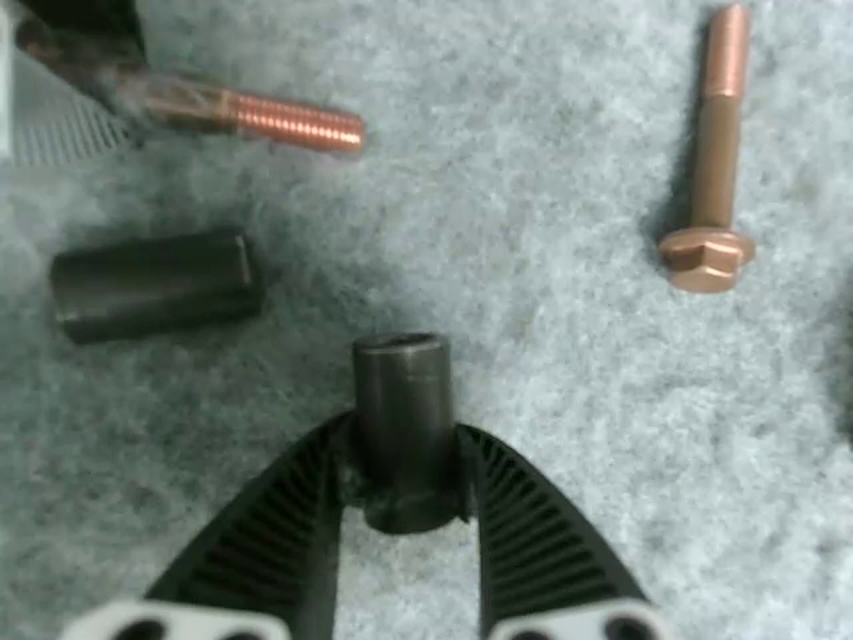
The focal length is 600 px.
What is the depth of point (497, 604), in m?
0.08
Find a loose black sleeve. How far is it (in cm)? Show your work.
Position in the image: (153, 283)
Edge pixels: (149, 239), (164, 331)
Apparent size = √((164 - 149)² + (331 - 239)²) = 93 px
True size ≈ 1.8 cm
Distance = focal length × true size / apparent size = 600 × 1.8 / 93 = 11.6 cm
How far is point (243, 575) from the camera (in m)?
0.08
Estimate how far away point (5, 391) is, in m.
0.12
